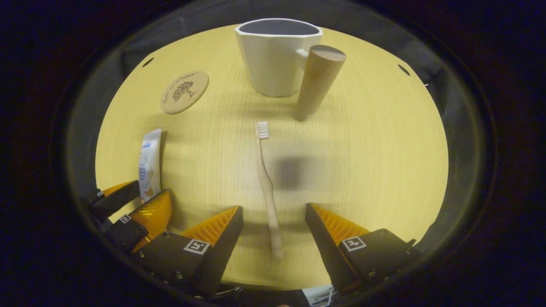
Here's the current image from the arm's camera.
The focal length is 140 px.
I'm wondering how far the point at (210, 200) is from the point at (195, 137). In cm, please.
9.2
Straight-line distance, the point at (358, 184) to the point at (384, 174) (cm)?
5.4
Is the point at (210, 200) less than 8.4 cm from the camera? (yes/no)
no
